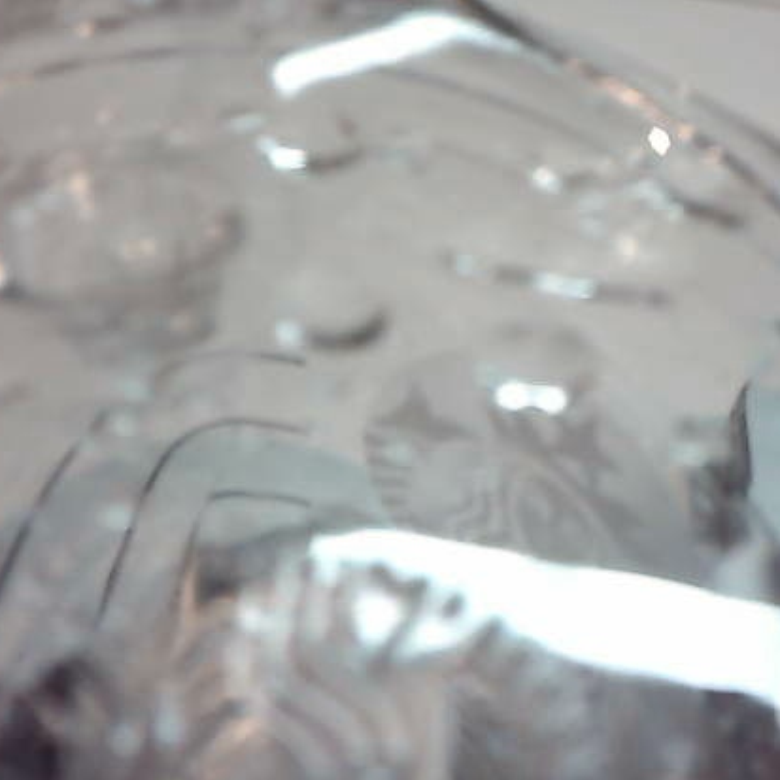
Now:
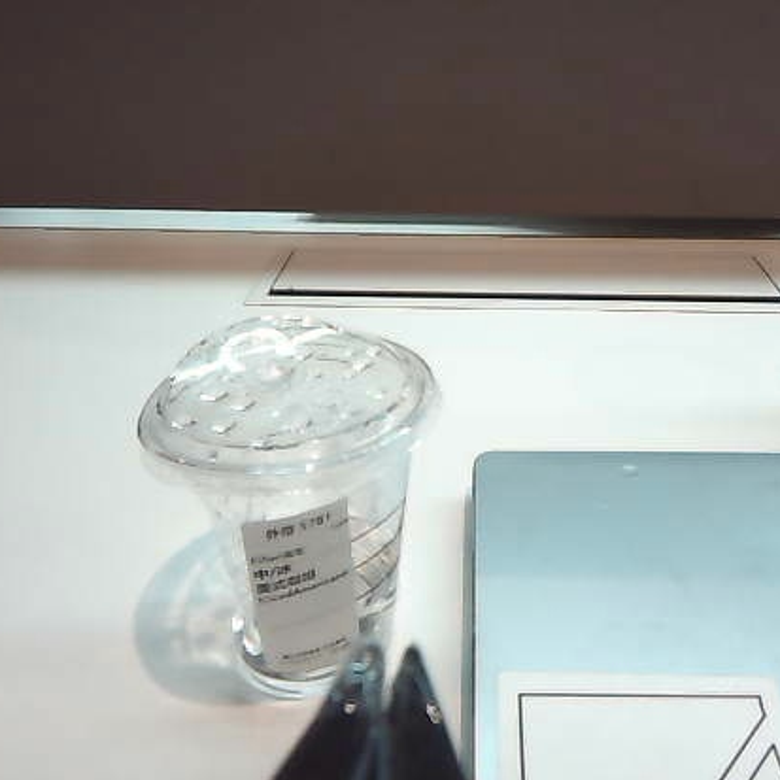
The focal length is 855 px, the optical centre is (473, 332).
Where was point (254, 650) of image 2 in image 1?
out of view
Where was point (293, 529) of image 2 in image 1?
out of view
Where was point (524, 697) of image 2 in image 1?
out of view
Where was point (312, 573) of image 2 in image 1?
out of view
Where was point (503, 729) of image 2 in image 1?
out of view
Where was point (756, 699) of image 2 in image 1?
out of view
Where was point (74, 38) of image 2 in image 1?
out of view
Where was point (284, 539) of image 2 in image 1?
out of view
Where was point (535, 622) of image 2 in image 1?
out of view
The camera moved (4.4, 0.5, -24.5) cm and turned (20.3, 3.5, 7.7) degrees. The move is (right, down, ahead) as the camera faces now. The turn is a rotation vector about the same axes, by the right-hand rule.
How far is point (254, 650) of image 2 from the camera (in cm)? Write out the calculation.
Same point in image 1: out of view, so can't triangulate
Estimated depth ≈ 29.5 cm
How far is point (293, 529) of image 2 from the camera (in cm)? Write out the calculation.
Same point in image 1: out of view, so can't triangulate
Estimated depth ≈ 26.2 cm
